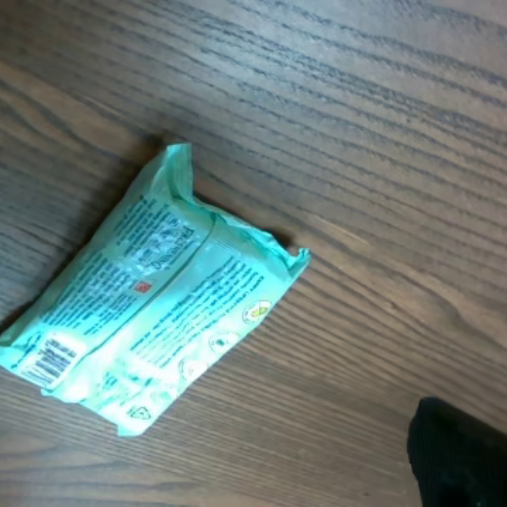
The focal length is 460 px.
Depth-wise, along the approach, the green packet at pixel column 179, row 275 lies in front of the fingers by 7.4 centimeters.
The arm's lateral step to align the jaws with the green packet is 0.3 centimeters to the left.
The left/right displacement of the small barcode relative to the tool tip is 5.3 centimeters to the left.
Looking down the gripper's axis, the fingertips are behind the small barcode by 7.7 centimeters.
